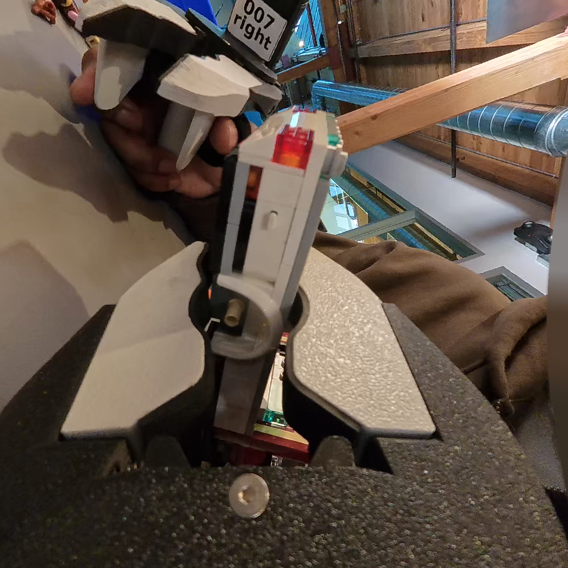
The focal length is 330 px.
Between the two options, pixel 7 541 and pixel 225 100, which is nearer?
pixel 7 541

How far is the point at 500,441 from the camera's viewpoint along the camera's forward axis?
0.067 meters

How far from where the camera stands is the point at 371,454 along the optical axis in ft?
0.217

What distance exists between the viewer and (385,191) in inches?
156.85

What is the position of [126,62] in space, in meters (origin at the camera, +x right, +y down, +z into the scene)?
(-0.084, -0.117, 0.162)

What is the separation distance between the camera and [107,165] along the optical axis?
203 millimetres

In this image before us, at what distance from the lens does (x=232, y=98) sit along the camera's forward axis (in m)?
0.156

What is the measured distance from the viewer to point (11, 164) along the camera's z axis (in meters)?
0.117

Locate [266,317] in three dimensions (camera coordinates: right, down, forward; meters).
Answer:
(-0.006, 0.009, 0.093)

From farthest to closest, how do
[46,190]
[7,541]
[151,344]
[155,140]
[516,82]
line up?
[516,82] → [155,140] → [46,190] → [151,344] → [7,541]

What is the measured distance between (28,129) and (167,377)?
14.0 cm

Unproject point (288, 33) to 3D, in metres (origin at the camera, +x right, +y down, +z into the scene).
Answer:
(0.001, -0.177, 0.226)

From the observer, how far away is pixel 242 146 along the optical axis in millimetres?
75

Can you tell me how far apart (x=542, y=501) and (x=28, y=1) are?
0.287 meters

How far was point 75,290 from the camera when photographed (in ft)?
0.438

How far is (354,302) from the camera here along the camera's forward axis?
0.097 metres

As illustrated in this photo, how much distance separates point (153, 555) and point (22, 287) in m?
0.102

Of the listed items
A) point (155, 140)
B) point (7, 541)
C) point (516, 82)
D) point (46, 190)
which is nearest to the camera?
point (7, 541)

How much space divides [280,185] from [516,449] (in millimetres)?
69

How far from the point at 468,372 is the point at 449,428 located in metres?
0.289

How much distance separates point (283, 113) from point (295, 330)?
6.3cm

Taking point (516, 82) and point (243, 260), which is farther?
point (516, 82)

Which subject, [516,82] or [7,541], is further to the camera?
[516,82]
